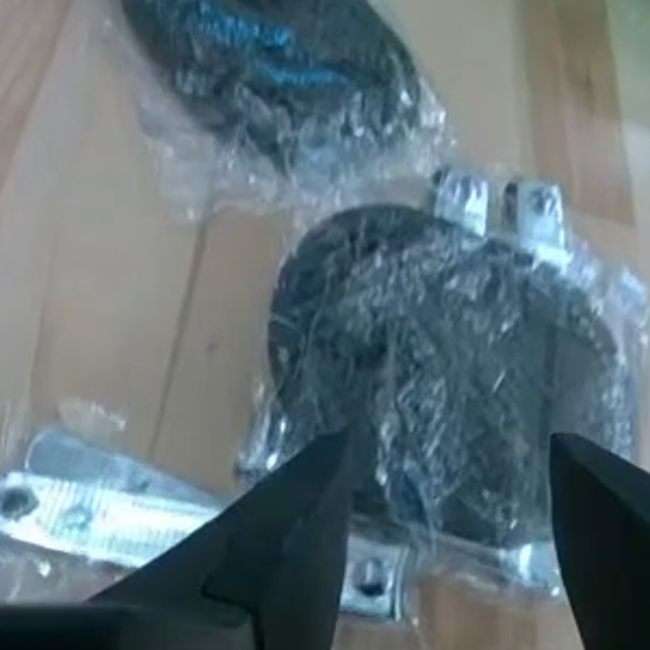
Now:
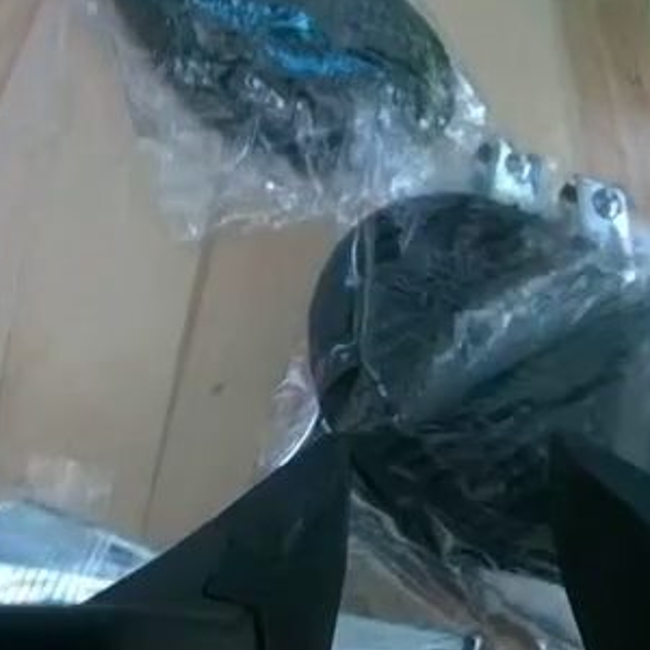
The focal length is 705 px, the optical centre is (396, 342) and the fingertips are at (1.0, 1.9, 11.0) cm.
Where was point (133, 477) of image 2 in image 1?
[142, 416]
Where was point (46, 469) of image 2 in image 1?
[75, 408]
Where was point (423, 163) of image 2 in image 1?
[386, 163]
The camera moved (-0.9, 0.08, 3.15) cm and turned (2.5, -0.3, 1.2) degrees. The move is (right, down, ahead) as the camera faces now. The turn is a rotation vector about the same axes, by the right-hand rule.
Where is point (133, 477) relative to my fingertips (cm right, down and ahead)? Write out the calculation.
Same point in image 1: (142, 416)
Lens distortion: small
With the camera's turn undone = (142, 416) rotated by (-2.5, 0.3, -1.2) degrees = (147, 452)
Shift in y = 452 − 477 = -25 px
Pixels from centre = 452 − 342 = 110 px
Depth = (focal length × move down − pixels from centre × move ahead) ÷ shift = (705 × 0.08 − 110 × 3.15) ÷ (-25) = (56.4 − 346.5) ÷ (-25) = -290.1 ÷ (-25) = 11.6 cm
Right of the camera = (x − centre x) × depth ÷ focal length = (133 − 396) × 11.6 ÷ 705 = -4.3 cm
Down from the camera = (y − centre y) × depth ÷ focal length = (477 − 342) × 11.6 ÷ 705 = 2.2 cm
Offset = (right, down, depth) − fingertips = (-4.3, 2.2, 11.6) − (1.0, 1.9, 11.0) = (-5.3, 0.3, 0.6) cm
Between the fingers? no
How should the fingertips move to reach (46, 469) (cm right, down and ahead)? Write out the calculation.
Same point in image 1: (75, 408)
Lens distortion: small
With the camera's turn undone = (75, 408) rotated by (-2.5, 0.3, -1.2) degrees = (80, 446)
Shift in x = 80 − 46 = 34 px
Pixels from centre = 80 − 396 = -316 px
Depth = (focal length × move right − pixels from centre × move ahead) ÷ shift = (705 × (-0.9) − (-316) × 3.15) ÷ 34 = (-634.5 − (-995.4)) ÷ 34 = 360.9 ÷ 34 = 10.6 cm
Right of the camera = (x − centre x) × depth ÷ focal length = (46 − 396) × 10.6 ÷ 705 = -5.3 cm
Down from the camera = (y − centre y) × depth ÷ focal length = (469 − 342) × 10.6 ÷ 705 = 1.9 cm
Offset = (right, down, depth) − fingertips = (-5.3, 1.9, 10.6) − (1.0, 1.9, 11.0) = (-6.3, 0.0, -0.4) cm
Between the fingers? no
